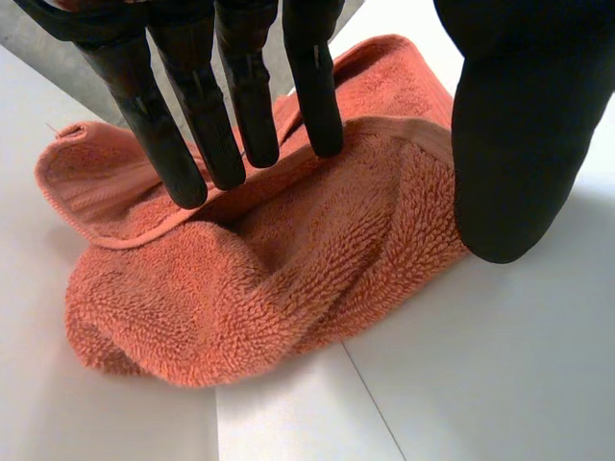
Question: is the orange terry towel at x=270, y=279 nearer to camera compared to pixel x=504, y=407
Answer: No

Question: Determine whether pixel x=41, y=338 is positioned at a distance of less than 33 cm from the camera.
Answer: Yes

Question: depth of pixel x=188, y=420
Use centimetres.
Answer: It's 16.4 cm away.

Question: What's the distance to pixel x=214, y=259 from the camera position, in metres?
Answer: The depth is 0.156 m.

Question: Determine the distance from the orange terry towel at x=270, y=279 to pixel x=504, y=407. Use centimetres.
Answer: Somewhere around 8.1 cm.

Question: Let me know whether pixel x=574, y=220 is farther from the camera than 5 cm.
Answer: Yes

